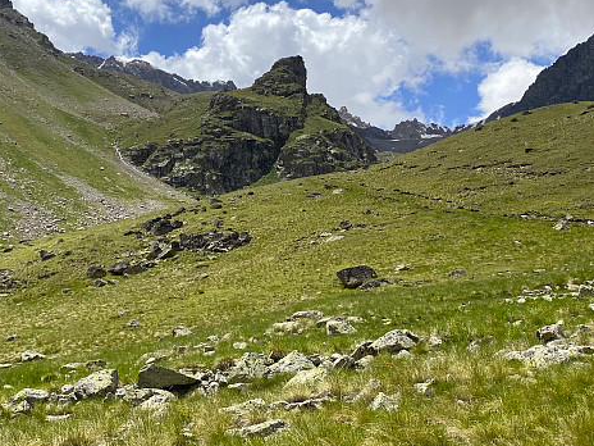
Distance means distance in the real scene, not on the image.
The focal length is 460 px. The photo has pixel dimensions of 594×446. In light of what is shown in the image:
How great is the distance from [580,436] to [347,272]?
1096 inches

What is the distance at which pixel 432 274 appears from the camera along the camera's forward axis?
117 ft

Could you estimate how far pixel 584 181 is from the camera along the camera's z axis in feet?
203

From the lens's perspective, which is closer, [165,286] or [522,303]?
[522,303]

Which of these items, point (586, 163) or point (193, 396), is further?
point (586, 163)

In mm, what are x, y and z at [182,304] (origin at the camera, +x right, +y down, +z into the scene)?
(-9120, 6303, 35714)

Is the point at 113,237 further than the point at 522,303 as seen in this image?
Yes

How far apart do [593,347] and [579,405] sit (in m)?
3.95

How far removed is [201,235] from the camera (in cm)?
5744

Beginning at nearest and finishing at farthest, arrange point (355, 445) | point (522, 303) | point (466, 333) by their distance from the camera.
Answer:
1. point (355, 445)
2. point (466, 333)
3. point (522, 303)

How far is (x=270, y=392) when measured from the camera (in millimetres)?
12945

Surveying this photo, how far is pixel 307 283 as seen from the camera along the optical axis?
37.7m

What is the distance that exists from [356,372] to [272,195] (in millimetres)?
64510

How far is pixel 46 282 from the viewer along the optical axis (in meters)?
47.9

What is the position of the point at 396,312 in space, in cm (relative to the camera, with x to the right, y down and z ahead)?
(453, 419, 2398)

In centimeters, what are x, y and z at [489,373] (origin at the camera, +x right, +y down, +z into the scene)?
(436, 346, 1222)

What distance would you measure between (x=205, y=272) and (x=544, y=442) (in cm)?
3985

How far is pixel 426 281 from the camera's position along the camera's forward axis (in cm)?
3381

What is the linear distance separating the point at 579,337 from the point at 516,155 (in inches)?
2849

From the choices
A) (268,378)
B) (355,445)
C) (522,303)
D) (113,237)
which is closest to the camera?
(355,445)

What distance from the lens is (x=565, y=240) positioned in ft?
137

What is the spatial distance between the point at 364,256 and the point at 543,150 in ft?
165

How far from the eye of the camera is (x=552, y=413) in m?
9.71
